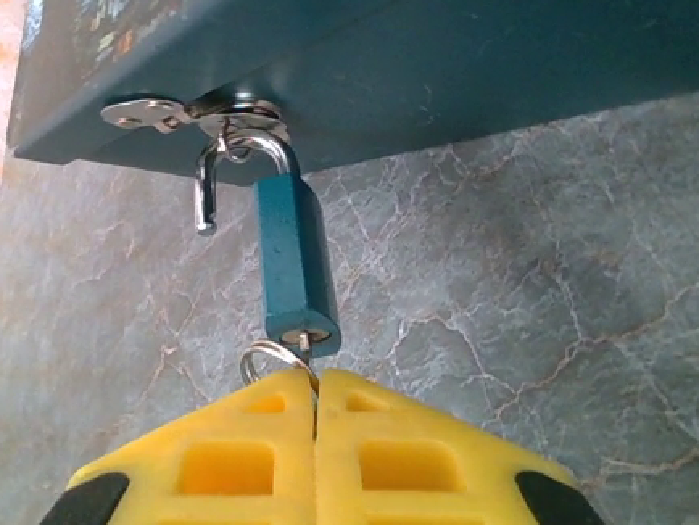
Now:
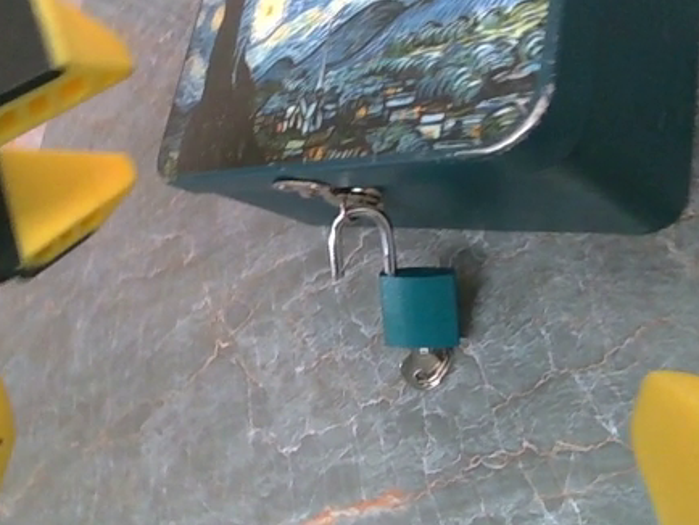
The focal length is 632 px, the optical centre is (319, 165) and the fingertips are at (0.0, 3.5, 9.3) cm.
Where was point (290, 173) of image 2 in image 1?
[110, 88]
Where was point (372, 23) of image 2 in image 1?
out of view
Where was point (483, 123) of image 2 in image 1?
out of view
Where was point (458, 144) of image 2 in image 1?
out of view
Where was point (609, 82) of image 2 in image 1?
out of view
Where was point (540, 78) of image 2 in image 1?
out of view
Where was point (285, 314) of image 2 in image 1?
[227, 303]
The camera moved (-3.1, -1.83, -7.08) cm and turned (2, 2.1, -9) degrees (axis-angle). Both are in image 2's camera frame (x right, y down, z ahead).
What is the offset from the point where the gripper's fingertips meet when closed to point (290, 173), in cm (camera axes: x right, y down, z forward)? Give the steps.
Same point in image 1: (110, 88)
Lens distortion: small
Corrected for the turn = (110, 88) rotated by (-2, -2.1, 9) degrees = (98, 76)
Disparity in x = 98 - 290 = -192 px
Pixels from centre = 98 - 319 = -221 px
Depth = (focal length * move right - pixels from centre * move ahead) / disparity = (632 * (-3.1) - (-221) * (-7.08)) / (-192) = (-1959.2 - 1564.68) / (-192) = -3523.88 / (-192) = 18.4 cm
Right of the camera = (x - centre x) * depth / focal length = (290 - 319) * 18.4 / 632 = -0.8 cm
Down from the camera = (y - centre y) * depth / focal length = (173 - 165) * 18.4 / 632 = 0.2 cm
From the fingertips = (right, down, depth) - fingertips = (-0.8, 0.2, 18.4) - (0.0, 3.5, 9.3) = (-0.8, -3.3, 9.1) cm
Between the fingers? no
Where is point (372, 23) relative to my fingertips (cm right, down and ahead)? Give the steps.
Same point in image 1: out of view, so can't triangulate
Depth by eye ≈ 17.0 cm
Right of the camera = (x - centre x) * depth / focal length = (372 - 319) * 17.0 / 632 = 1.4 cm
Down from the camera = (y - centre y) * depth / focal length = (23 - 165) * 17.0 / 632 = -3.8 cm
From the fingertips = (right, down, depth) - fingertips = (1.4, -3.8, 17.0) - (0.0, 3.5, 9.3) = (1.4, -7.3, 7.7) cm
Between the fingers? no
